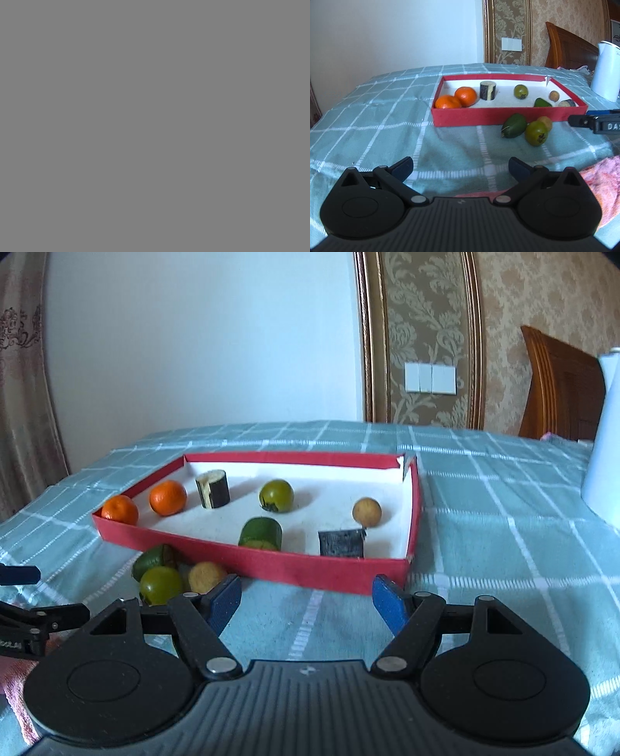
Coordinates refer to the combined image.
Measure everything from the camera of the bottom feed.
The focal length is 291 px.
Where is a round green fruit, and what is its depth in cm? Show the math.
Pixel: (276, 495)
Endpoints: (258, 495), (294, 495)
Size in the image = 294 - 258 = 36 px
Real size ≈ 3.4 cm
Distance = focal length × real size / size in the image = 291 × 3.4 / 36 = 27.5 cm
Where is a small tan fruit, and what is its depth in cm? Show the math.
Pixel: (366, 512)
Endpoints: (356, 502), (379, 523)
Size in the image = √((379 - 356)² + (523 - 502)²) = 31 px
Real size ≈ 2.7 cm
Distance = focal length × real size / size in the image = 291 × 2.7 / 31 = 25.3 cm
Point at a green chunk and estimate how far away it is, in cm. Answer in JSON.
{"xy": [261, 534], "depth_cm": 21.0}
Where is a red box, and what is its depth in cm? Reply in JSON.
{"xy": [310, 572], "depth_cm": 18.4}
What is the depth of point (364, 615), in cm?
17.4
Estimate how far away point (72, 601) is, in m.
0.18
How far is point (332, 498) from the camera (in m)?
0.31
